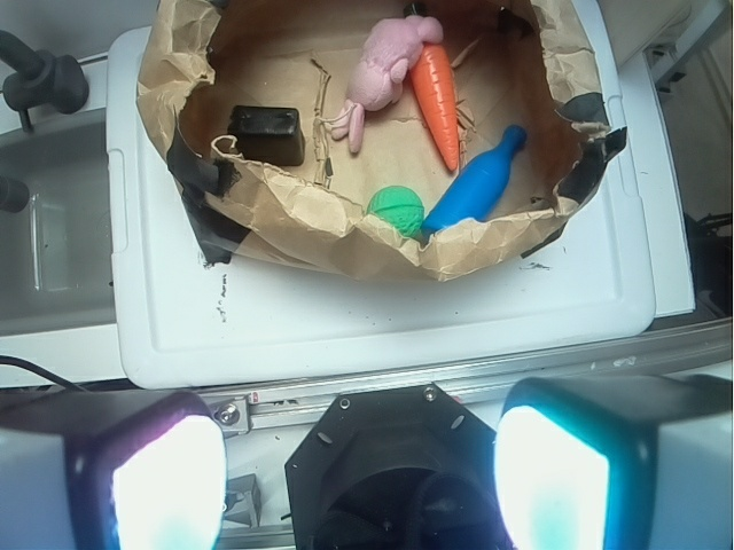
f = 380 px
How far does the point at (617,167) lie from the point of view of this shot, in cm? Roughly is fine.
About 27 centimeters
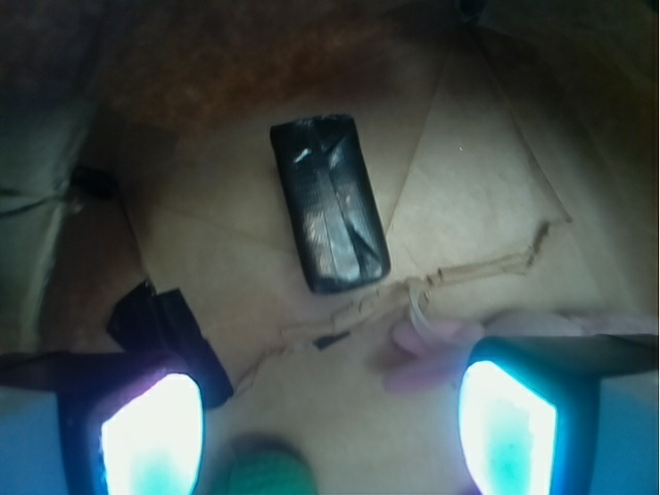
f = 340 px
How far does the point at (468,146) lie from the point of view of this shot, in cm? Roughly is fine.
About 12 centimeters
